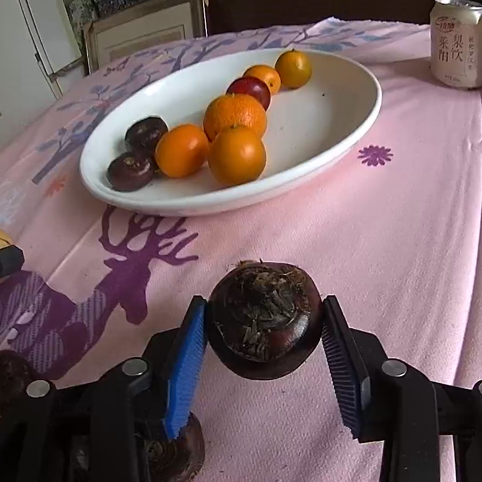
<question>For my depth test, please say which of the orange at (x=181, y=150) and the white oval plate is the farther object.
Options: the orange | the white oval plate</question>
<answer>the white oval plate</answer>
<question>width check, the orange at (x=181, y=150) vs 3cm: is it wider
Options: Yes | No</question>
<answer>Yes</answer>
